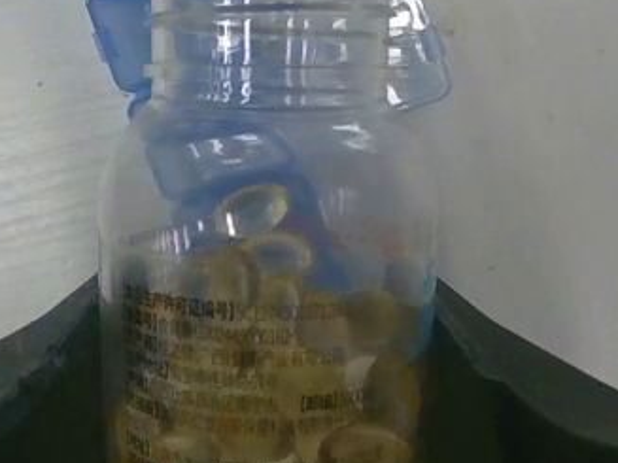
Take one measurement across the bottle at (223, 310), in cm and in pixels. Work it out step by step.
Physical size ~ 4.8 cm
Edge pixels: (103, 310), (431, 310)
Apparent size = 431 - 103 = 328 px
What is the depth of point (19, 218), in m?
0.210
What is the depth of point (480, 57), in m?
0.211
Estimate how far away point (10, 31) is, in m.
0.206
